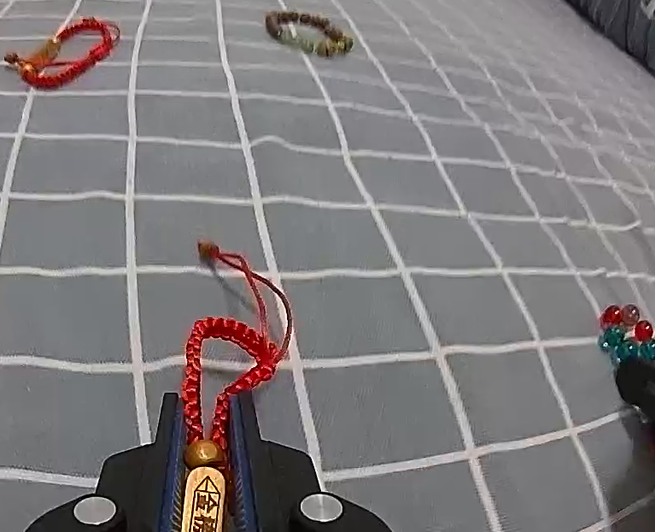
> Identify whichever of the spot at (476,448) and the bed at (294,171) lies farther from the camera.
The bed at (294,171).
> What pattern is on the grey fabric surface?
The grey fabric has a grid of white lines on it.
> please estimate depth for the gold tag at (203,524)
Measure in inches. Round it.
About 4 inches.
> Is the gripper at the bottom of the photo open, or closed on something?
The gripper is closed on a red braided bracelet.
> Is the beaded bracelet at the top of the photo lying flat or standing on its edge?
Lying flat
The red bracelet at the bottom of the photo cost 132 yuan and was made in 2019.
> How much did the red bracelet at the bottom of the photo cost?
The red bracelet cost 132 yuan.
